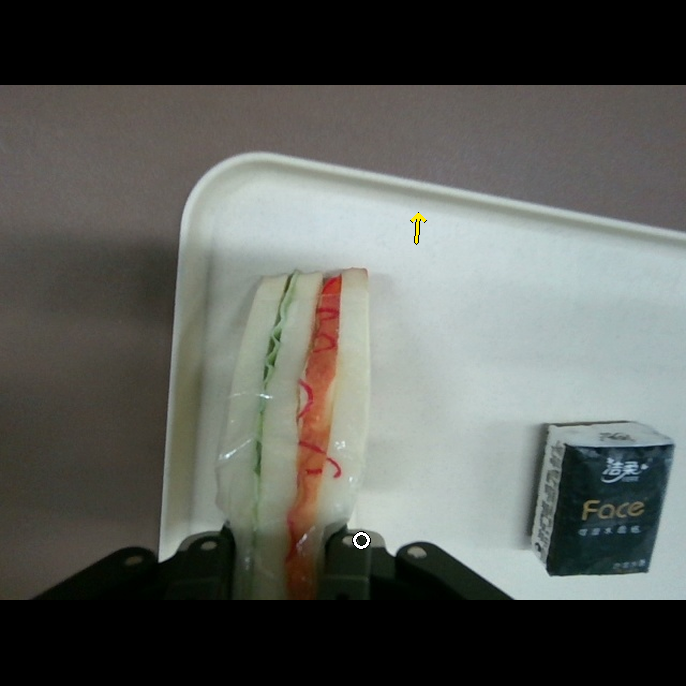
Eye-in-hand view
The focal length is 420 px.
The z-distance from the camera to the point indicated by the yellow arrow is 190 mm.
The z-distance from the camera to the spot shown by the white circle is 116 mm.
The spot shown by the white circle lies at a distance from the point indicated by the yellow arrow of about 139 mm.
